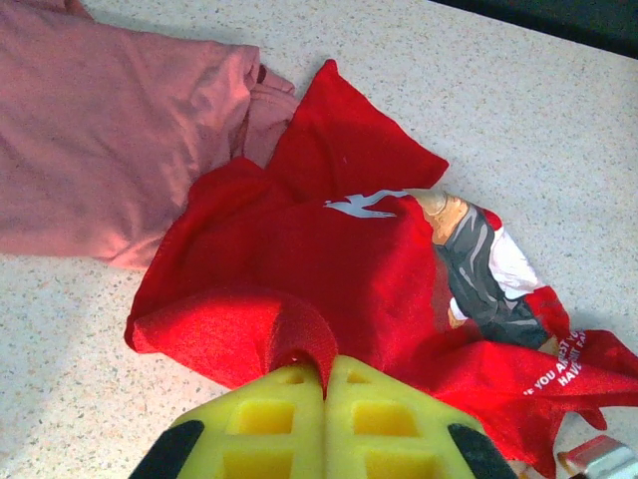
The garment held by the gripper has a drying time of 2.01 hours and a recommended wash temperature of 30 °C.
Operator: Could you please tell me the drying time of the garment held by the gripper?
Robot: Its drying time is 2.01 hours.
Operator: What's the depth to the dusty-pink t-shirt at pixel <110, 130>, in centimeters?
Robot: 32
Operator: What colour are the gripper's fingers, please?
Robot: Yellow
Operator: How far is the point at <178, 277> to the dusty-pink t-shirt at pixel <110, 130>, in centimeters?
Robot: 14
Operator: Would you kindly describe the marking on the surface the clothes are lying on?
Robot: The surface is covered in small speckles.
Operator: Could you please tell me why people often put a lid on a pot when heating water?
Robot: A lid keeps the heat in, so the water boils sooner.
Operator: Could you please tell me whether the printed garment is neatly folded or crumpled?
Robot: The printed garment is crumpled.
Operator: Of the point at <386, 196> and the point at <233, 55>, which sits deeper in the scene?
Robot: point at <233, 55>
